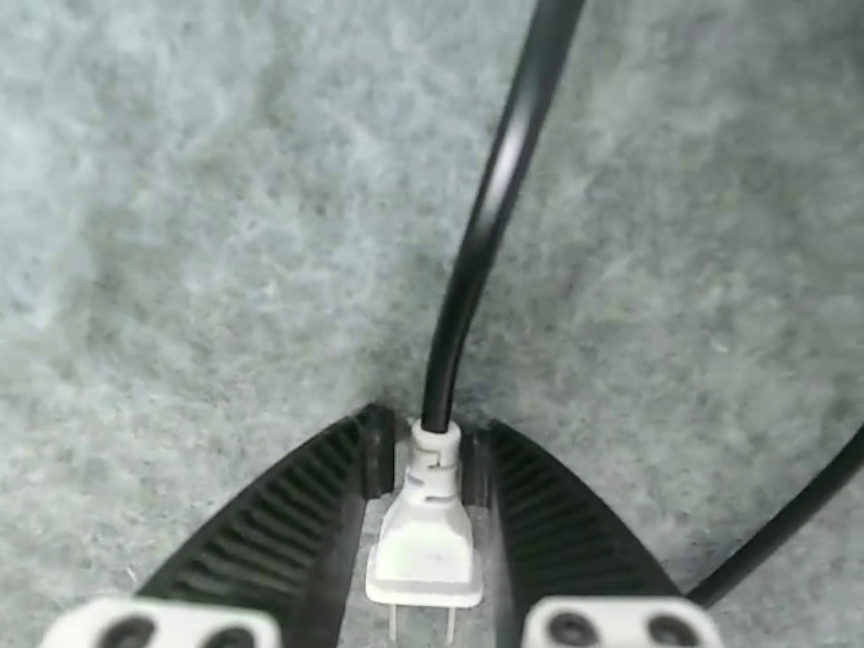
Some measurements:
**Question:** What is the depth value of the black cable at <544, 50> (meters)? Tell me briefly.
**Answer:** Around 0.077 metres.

